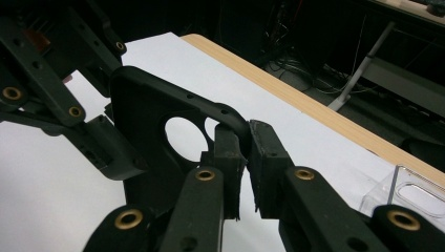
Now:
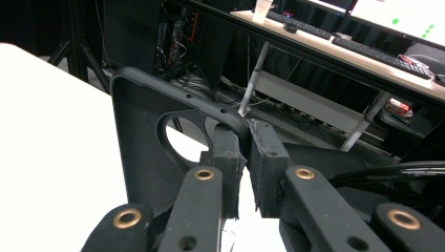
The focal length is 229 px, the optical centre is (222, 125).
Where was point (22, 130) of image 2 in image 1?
[251, 107]
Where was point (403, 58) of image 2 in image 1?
out of view
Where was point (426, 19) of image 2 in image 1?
out of view
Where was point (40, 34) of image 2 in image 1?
[169, 17]
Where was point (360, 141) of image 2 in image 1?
out of view
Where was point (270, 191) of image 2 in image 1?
on the gripper
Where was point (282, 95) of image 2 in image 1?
[397, 84]
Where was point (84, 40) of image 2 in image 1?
[203, 22]
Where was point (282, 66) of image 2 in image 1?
[399, 52]
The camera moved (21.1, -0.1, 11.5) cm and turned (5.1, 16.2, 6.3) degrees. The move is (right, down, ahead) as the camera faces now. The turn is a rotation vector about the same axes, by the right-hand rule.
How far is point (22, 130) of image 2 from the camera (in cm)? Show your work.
Match in image 1: (251, 107)
Lens distortion: small
Without the rotation = (251, 107) rotated by (-5.1, -16.2, -6.3) degrees = (185, 128)
Disparity in x = 185 - 22 = 163 px
Pixels from centre = 185 - 222 = -37 px
Depth = (focal length × move right - pixels from centre × move ahead) / disparity = (229 × 21.1 - (-37) × 11.5) / 163 = (4831.9 - (-425.5)) / 163 = 5257.4 / 163 = 32.3 cm
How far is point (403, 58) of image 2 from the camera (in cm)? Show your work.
Match in image 1: out of view, so can't triangulate
Depth ≈ 115.2 cm
